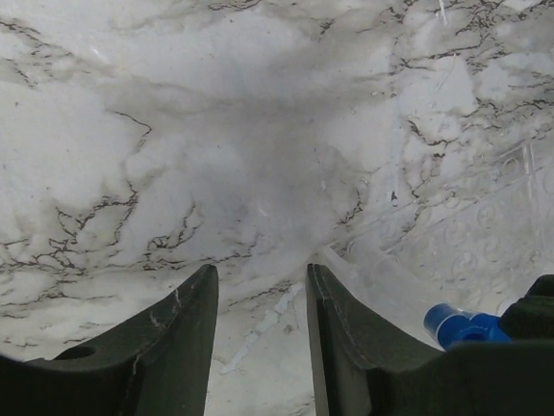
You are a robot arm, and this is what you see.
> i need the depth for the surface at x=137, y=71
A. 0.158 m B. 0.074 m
A. 0.158 m
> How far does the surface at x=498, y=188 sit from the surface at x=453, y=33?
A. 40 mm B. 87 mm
B. 87 mm
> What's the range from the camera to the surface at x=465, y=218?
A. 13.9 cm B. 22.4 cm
B. 22.4 cm
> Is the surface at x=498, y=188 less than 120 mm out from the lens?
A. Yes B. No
B. No
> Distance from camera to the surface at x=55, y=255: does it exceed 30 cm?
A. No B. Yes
A. No
